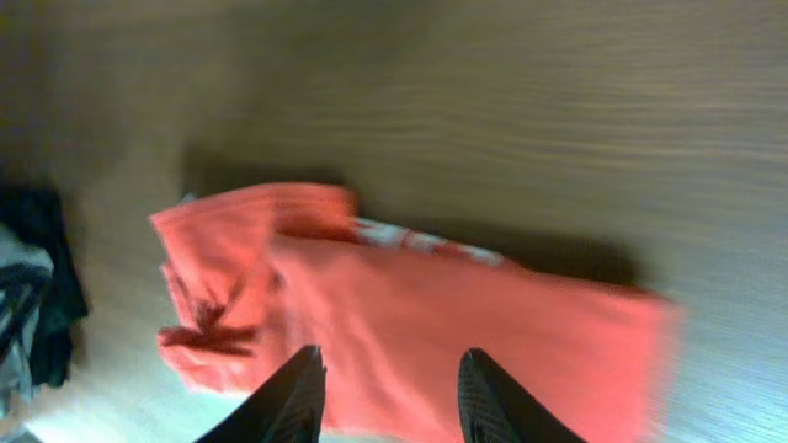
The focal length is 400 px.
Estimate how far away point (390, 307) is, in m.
0.244
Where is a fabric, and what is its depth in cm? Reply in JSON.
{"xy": [280, 282], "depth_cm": 29.1}
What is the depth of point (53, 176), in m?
0.509
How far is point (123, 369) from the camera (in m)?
0.500
